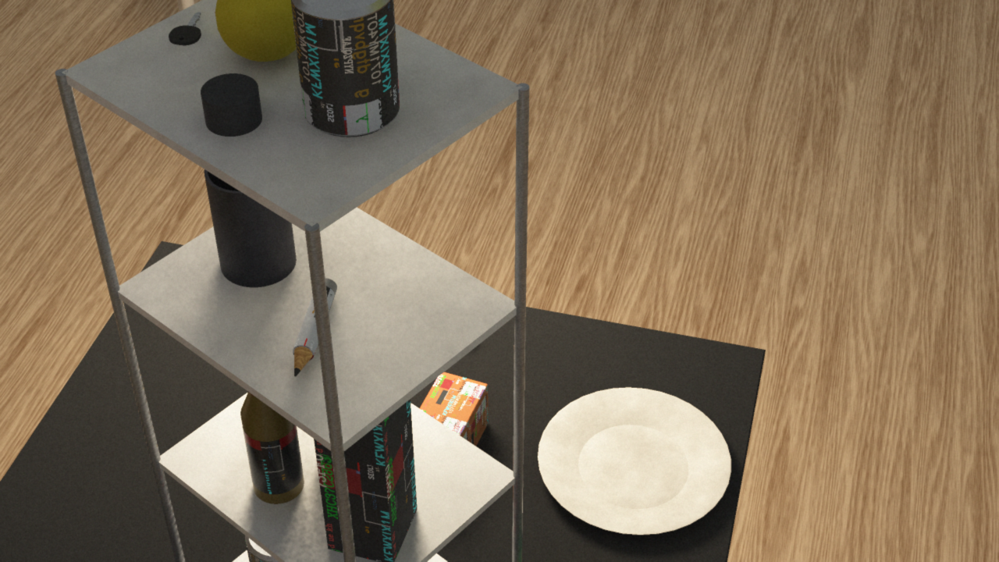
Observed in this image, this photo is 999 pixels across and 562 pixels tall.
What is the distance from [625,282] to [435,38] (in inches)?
41.56

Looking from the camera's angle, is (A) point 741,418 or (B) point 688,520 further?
(A) point 741,418

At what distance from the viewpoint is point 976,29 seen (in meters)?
3.871

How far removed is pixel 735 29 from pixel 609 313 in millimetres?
1172

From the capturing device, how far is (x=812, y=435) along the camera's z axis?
280.0 cm

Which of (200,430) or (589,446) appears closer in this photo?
(200,430)

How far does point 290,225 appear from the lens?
1311mm

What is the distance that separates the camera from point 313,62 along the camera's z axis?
1.054 metres

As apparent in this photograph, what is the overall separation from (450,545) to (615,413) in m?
0.286

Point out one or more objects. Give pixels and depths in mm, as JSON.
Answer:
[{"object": "cylinder", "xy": [231, 104], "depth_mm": 1079}, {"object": "marker", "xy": [308, 332], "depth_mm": 1250}]

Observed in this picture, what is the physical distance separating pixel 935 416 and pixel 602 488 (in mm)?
1304

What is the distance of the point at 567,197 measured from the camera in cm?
334.4

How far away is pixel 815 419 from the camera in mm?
2832

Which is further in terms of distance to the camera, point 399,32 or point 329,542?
point 329,542

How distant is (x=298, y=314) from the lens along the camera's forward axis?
4.241 ft

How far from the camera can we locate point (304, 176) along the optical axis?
1060 mm

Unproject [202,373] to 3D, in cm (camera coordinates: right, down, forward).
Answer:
(-39.0, 12.2, 190.6)

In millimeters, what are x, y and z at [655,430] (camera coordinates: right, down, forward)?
(197, 188, 1826)
